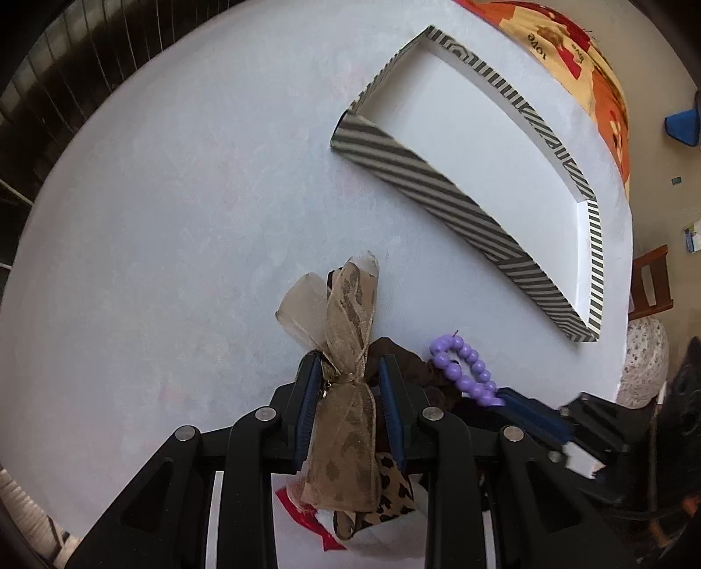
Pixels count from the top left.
From the lens, the shallow striped tray at (438,187) is about 5.6 inches away.
Between point (342,121) and point (422,446), the one closer to the camera is point (422,446).
Ranking point (495,435) and the sheer leopard-print ribbon bow at (346,315) by depth, the farther comes out as the sheer leopard-print ribbon bow at (346,315).
The camera sees point (326,346) at a depth of 4.9 inches.
Point (148,302) has a depth from the camera of 4.3 inches.
